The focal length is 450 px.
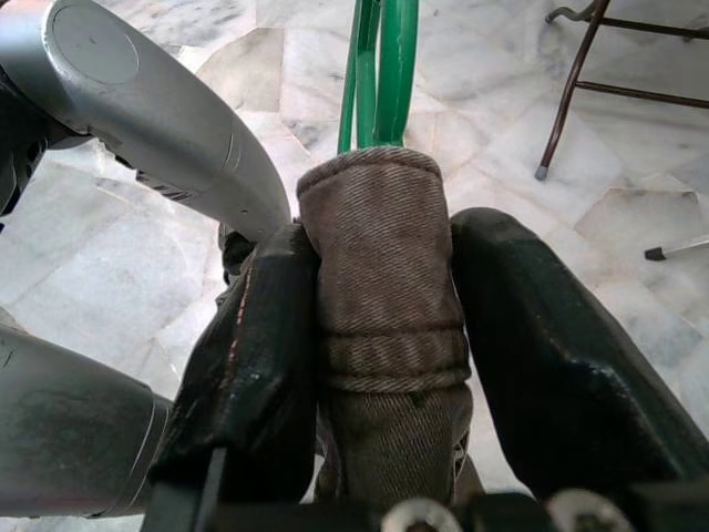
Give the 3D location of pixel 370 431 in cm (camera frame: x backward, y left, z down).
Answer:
(-6.8, -0.2, 2.6)

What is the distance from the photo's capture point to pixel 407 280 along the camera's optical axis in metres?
0.070

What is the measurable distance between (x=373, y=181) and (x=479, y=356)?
0.114 ft

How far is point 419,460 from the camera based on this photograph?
0.217 feet

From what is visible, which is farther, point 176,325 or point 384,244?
point 176,325

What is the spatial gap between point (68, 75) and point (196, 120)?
8.4 cm

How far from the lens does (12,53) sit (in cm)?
25.8

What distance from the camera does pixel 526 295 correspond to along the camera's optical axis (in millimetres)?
66

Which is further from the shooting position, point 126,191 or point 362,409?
point 126,191

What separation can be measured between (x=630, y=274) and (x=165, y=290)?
973mm

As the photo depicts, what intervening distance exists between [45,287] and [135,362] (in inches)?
10.78

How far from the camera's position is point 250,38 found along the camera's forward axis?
4.014 feet

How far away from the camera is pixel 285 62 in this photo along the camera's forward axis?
46.46 inches

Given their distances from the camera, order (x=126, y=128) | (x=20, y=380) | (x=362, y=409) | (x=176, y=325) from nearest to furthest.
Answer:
(x=362, y=409)
(x=20, y=380)
(x=126, y=128)
(x=176, y=325)

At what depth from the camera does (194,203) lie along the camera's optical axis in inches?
15.47

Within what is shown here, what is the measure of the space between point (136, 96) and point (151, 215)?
79.3 cm

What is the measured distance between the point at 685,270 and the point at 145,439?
105.2 cm

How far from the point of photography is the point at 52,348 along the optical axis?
0.878 feet

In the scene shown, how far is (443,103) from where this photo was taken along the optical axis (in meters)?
1.124

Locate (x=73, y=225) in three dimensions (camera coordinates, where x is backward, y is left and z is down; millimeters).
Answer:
(-1000, 642, -81)

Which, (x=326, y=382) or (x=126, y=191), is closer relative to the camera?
(x=326, y=382)

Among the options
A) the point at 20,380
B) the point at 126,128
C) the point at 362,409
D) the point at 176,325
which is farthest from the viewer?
the point at 176,325

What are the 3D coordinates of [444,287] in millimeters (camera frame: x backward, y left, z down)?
(-73, -14, 4)
